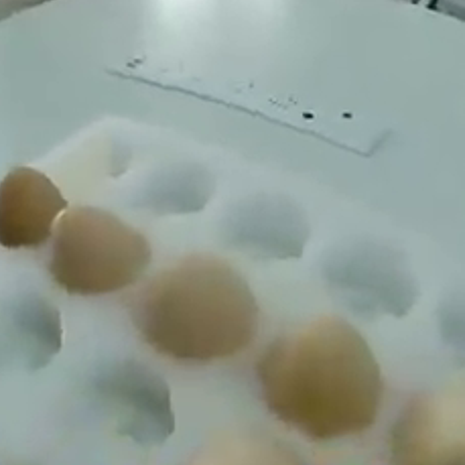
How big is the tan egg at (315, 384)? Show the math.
True span ≈ 3.7 cm
Endpoints: (271, 407), (373, 356)
Span in the image = √((373 − 271)² + (407 − 356)²) = 114 px
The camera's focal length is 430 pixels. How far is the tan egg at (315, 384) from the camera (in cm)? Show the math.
Depth = focal length × true span ÷ span in the image = 430 × 3.7 ÷ 114 = 14.0 cm
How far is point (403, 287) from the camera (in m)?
0.172
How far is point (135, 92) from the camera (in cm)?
34.8
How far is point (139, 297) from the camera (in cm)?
15.7
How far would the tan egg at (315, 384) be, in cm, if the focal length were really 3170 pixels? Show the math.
Depth = focal length × true span ÷ span in the image = 3170 × 3.7 ÷ 114 = 102.9 cm
